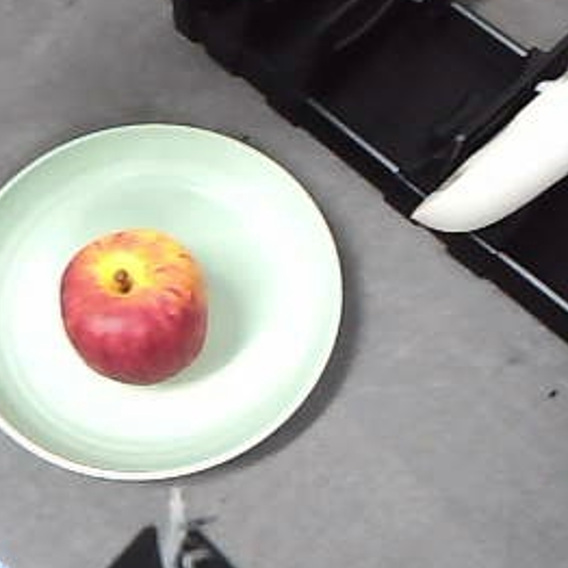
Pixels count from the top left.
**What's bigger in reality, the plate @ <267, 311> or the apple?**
The plate.

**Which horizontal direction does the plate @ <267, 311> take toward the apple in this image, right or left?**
Left.

